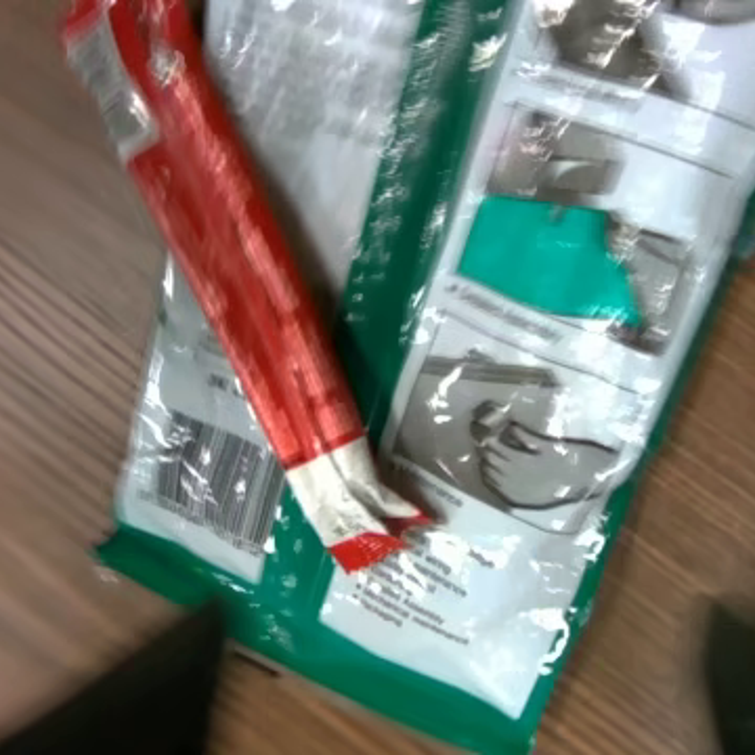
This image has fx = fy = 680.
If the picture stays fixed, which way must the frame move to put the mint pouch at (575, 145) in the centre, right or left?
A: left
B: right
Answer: B: right
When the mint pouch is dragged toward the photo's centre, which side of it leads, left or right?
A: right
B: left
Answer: B: left
